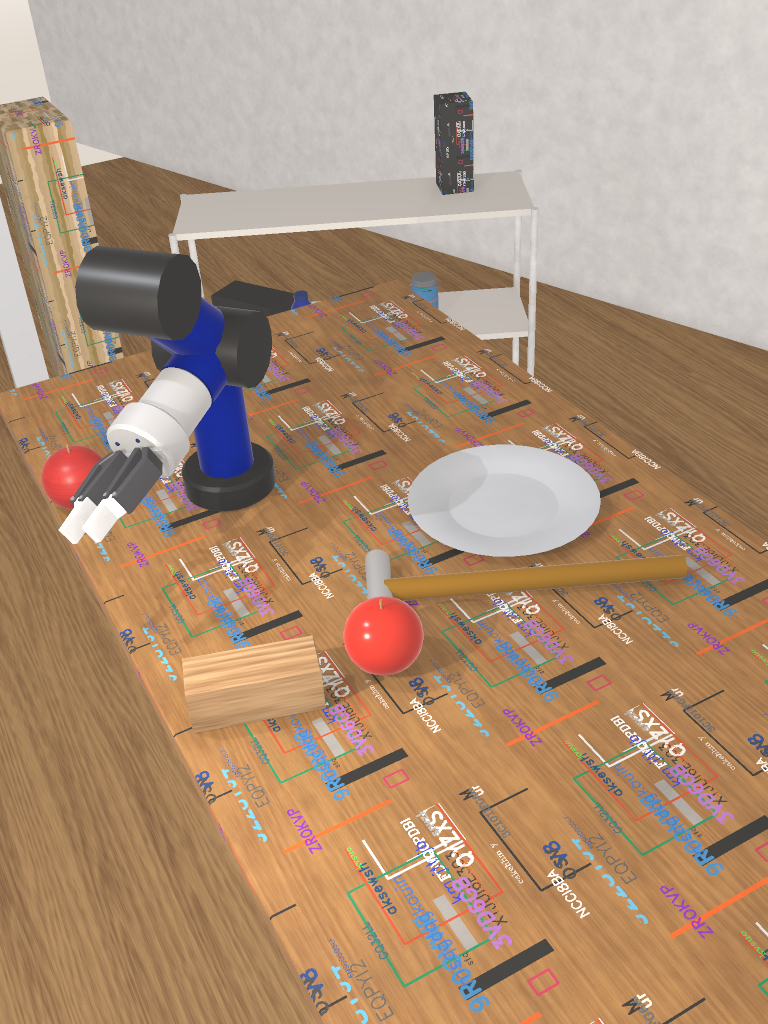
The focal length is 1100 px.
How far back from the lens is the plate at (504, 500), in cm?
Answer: 130
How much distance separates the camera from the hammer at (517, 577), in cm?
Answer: 116
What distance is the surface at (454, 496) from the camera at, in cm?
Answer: 131
